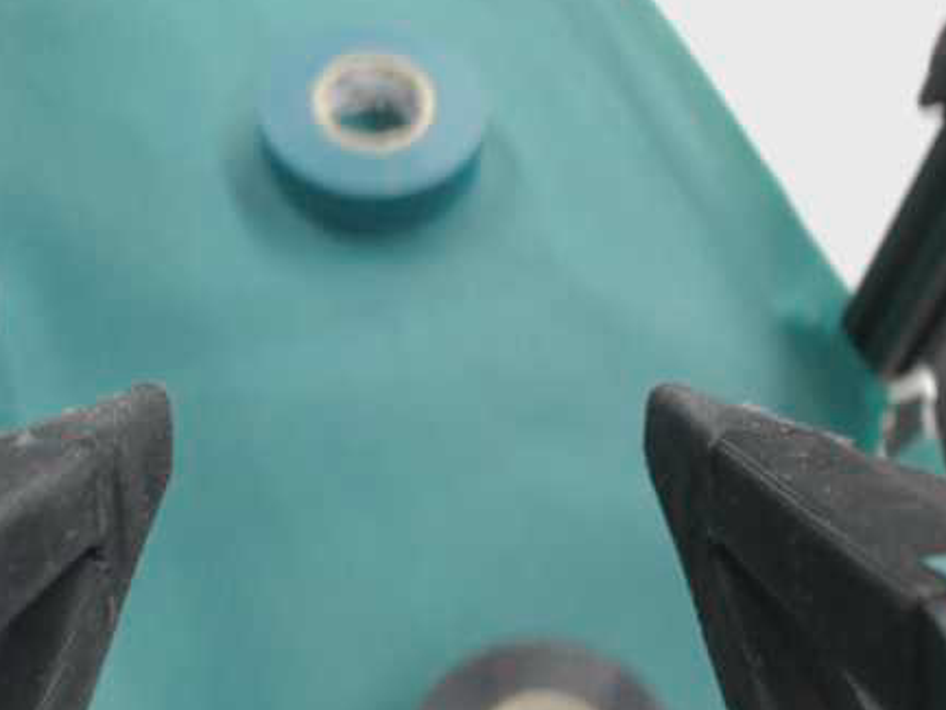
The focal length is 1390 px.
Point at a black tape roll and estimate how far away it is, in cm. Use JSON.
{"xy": [534, 691], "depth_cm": 32.9}
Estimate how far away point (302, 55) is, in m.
0.45
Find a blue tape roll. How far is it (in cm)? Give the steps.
Pixel: (374, 116)
Edge pixels: (261, 128), (483, 128)
Apparent span = 483 - 261 = 222 px
Real span: about 6.8 cm
Distance from the camera = focal length * real span / apparent span = 1390 * 6.8 / 222 = 42.6 cm
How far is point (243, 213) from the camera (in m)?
0.43
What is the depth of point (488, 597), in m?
0.36
